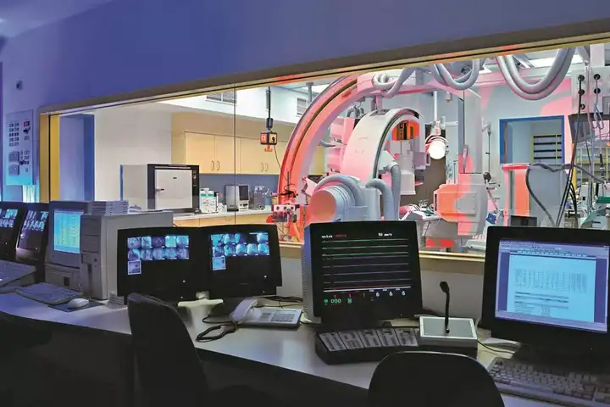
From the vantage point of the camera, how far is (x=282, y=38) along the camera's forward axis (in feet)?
7.92

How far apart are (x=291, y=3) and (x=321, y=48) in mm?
274

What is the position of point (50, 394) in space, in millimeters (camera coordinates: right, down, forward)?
(-1516, 1137, 3156)

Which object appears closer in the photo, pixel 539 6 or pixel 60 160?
pixel 539 6

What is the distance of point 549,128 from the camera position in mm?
8047

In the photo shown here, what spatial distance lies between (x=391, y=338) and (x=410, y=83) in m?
2.43

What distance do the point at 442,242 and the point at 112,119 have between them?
4.02m

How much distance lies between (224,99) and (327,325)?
16.0ft

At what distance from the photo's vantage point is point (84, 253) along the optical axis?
2.70 metres

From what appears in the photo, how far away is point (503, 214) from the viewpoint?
12.7ft

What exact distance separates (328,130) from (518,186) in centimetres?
138

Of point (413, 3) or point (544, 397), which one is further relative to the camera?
point (413, 3)

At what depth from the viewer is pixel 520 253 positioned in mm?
1797

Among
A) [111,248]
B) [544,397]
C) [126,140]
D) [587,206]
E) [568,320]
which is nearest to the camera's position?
[544,397]

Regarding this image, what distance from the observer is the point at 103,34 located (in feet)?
10.6

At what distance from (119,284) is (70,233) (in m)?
0.66

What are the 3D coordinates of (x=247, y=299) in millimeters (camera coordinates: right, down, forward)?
(-256, 430, 2371)

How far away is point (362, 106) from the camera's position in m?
4.39

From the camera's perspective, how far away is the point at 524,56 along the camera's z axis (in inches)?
235

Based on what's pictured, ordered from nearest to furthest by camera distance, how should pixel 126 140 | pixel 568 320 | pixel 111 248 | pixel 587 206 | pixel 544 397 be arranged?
pixel 544 397
pixel 568 320
pixel 111 248
pixel 587 206
pixel 126 140

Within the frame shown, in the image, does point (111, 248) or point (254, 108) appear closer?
point (111, 248)

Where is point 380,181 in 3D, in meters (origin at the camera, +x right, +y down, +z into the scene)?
(0.47, -0.13, 3.26)

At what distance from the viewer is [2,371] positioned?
323 centimetres
